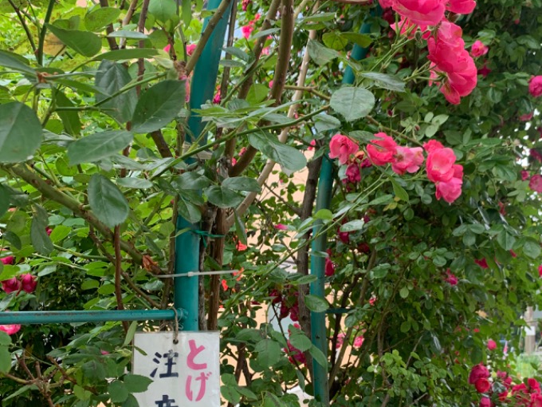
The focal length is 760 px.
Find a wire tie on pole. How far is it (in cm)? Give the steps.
Location: (198, 274)
Edge pixels: (155, 276), (238, 270)
Size in the image = sqrt((238 - 155)**2 + (276 - 270)**2) = 83 px
Actual size ~ 10.9 cm
Depth = focal length * actual size / size in the image = 760 * 10.9 / 83 = 99.8 cm
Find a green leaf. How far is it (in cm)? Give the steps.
Location: (98, 146)
Edge pixels: (68, 155), (131, 136)
Size in the image = sqrt((131 - 68)**2 + (155 - 136)**2) = 66 px
Actual size ~ 5.9 cm
Depth = focal length * actual size / size in the image = 760 * 5.9 / 66 = 67.9 cm
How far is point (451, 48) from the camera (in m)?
0.942
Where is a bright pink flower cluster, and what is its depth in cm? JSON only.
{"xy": [418, 4], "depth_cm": 88.5}
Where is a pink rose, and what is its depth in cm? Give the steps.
Location: (451, 62)
Edge pixels: (441, 21), (459, 101)
Size in the image = sqrt((459 - 441)**2 + (101 - 21)**2) = 82 px
Actual size ~ 10.3 cm
Depth = focal length * actual size / size in the image = 760 * 10.3 / 82 = 95.5 cm
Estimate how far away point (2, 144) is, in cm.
60.6
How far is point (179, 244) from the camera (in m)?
1.009
